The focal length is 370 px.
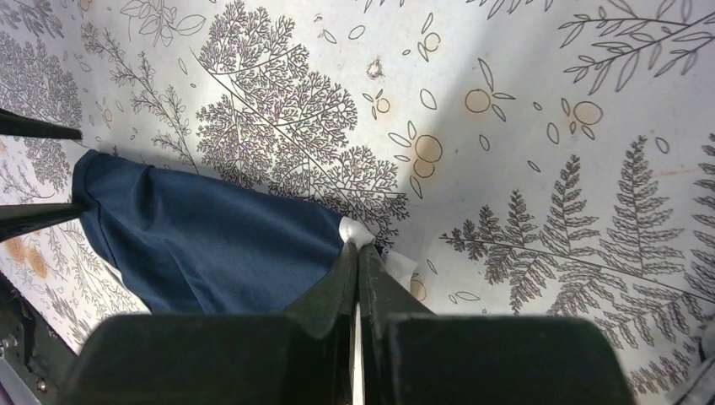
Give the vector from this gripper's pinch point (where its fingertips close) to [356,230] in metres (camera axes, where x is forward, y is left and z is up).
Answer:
(0.004, 0.001, 0.008)

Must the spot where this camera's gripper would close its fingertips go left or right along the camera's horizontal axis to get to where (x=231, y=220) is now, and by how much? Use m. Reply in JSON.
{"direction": "left", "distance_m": 0.065}

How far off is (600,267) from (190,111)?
196 millimetres

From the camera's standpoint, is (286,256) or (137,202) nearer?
(286,256)

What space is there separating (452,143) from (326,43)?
0.214 feet

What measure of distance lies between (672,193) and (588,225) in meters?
0.024

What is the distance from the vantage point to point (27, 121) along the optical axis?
0.611 ft

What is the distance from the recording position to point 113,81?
0.213m

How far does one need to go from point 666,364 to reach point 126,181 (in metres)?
0.264

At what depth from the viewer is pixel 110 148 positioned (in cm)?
23.1

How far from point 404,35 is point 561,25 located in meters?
0.051

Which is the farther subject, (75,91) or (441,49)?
(75,91)

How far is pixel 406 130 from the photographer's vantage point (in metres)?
0.140

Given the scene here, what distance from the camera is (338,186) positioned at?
16.0 centimetres

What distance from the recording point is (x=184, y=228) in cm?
19.7

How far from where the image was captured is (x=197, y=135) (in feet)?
0.631

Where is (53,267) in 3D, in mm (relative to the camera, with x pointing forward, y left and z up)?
(309, 263, -52)

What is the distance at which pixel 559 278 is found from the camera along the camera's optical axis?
0.128 metres

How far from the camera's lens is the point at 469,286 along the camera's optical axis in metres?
0.144

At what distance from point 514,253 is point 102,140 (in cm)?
25.1

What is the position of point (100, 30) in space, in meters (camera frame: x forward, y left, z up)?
(0.208, 0.150, 0.101)

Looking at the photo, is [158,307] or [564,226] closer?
[564,226]

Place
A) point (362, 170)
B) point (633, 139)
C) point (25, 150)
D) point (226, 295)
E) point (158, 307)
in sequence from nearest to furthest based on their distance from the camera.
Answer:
point (633, 139), point (362, 170), point (226, 295), point (158, 307), point (25, 150)

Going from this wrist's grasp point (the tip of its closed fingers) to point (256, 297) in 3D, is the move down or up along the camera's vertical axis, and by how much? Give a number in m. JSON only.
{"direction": "down", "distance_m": 0.029}

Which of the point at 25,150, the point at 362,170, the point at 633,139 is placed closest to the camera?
the point at 633,139

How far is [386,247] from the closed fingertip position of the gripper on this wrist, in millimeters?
14

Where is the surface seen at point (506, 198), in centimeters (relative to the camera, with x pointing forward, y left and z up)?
(13.0, -5.2, 0.3)
